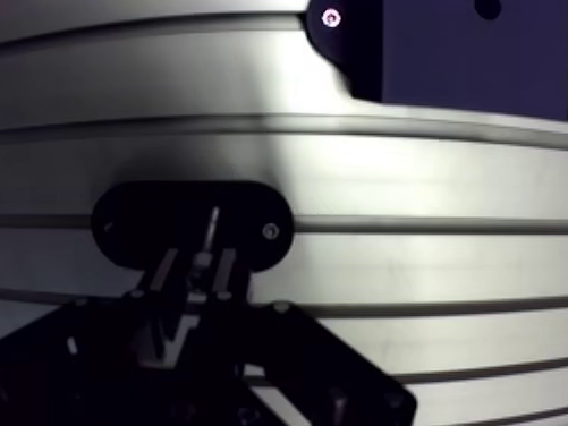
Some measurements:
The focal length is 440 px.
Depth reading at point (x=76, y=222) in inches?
Approximately 8.8 inches.
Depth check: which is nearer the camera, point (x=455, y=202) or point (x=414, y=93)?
Point (x=414, y=93), by the look of it.
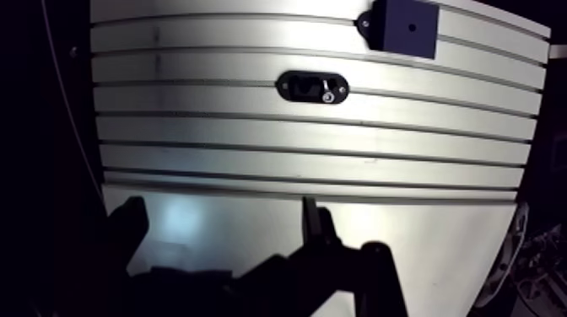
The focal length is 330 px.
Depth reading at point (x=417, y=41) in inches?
Approximately 14.3 inches.
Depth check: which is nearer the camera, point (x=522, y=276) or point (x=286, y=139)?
Point (x=286, y=139), by the look of it.
